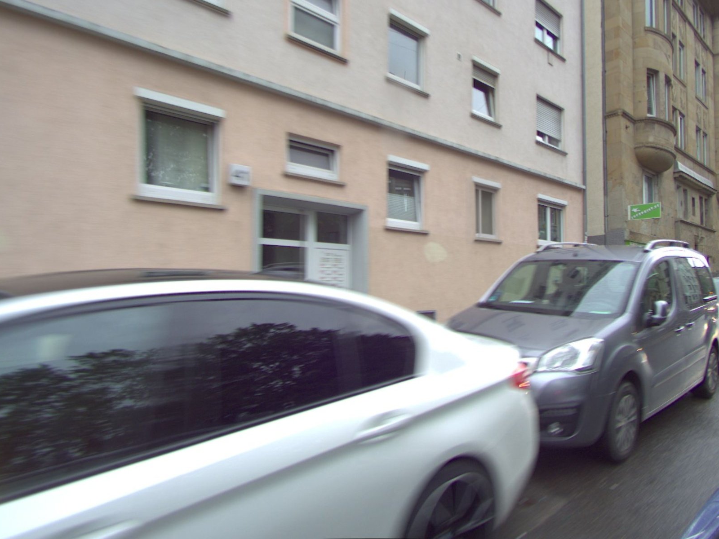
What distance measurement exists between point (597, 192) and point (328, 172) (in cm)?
1260

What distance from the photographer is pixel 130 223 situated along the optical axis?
5.66m

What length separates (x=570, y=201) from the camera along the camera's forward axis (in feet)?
42.1

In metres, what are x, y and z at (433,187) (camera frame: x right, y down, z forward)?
(1.53, -1.63, 9.14)

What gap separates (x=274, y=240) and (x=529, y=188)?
7.41m

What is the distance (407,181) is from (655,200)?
1376cm

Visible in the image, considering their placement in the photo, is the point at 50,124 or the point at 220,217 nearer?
the point at 50,124

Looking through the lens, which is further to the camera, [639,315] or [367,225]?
[367,225]

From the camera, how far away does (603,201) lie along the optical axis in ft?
52.3

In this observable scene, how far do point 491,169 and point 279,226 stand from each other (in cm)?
517

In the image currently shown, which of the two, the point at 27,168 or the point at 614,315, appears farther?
the point at 27,168

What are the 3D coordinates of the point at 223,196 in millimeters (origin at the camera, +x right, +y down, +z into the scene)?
(-1932, -995, 6422)

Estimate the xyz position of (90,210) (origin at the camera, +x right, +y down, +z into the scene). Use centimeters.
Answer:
(-318, -67, 540)

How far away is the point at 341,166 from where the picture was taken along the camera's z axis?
773cm

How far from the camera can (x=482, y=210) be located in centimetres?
1044

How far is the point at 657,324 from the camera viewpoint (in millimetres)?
3927

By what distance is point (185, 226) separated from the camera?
6073 millimetres

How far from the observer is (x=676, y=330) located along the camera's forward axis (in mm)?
4121

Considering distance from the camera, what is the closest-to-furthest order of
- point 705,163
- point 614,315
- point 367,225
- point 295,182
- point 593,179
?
point 614,315 → point 295,182 → point 367,225 → point 593,179 → point 705,163

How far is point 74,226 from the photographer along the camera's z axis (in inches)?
208

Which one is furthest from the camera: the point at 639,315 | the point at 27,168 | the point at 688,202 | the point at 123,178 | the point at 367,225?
the point at 688,202

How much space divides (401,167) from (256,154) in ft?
10.2

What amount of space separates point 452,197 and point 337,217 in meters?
2.59
